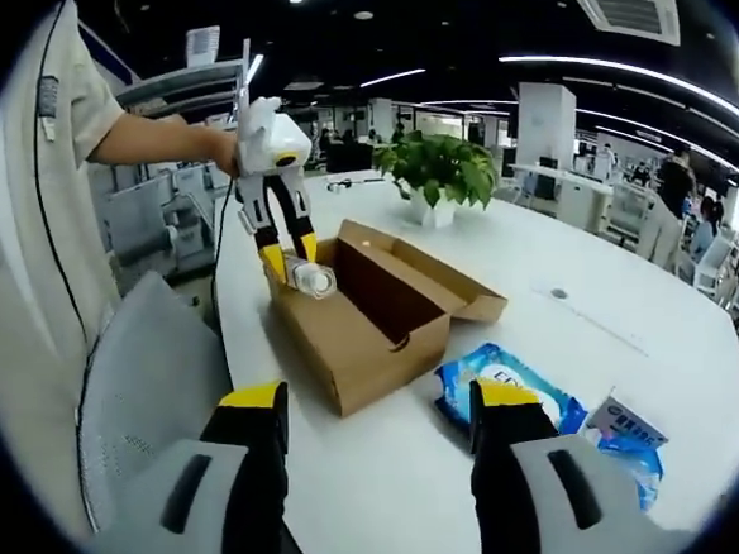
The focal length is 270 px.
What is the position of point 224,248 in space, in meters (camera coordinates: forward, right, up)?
(0.718, -0.437, 0.082)

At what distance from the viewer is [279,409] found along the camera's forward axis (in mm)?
88

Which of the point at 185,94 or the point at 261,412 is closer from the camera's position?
the point at 261,412

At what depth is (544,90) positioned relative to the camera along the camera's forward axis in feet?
11.084

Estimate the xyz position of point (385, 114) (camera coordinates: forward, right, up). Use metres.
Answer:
(5.500, 0.350, 3.864)

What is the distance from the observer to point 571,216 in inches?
92.29

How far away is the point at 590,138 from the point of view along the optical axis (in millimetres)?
3782

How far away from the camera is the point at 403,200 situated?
108.0 cm

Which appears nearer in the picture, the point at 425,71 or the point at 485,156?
the point at 485,156

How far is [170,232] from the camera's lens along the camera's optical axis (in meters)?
1.494

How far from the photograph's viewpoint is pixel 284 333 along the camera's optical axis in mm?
408

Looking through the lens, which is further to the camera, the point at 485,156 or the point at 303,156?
the point at 485,156

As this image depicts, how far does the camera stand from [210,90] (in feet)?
7.193

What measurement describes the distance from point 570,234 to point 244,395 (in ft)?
3.348

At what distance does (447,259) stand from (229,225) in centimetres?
79.7

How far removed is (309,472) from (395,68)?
6.040 meters

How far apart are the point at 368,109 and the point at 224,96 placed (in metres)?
3.901

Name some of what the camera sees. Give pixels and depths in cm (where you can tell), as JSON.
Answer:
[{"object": "grey mesh chair", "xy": [137, 385]}, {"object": "bottle", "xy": [311, 276], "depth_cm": 25.9}, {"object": "box", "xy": [377, 318], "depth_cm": 42.7}, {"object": "white round table", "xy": [630, 309]}, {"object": "potted plant", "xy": [442, 171], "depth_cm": 67.1}, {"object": "smaller blue-and-white pack", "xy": [618, 426]}]
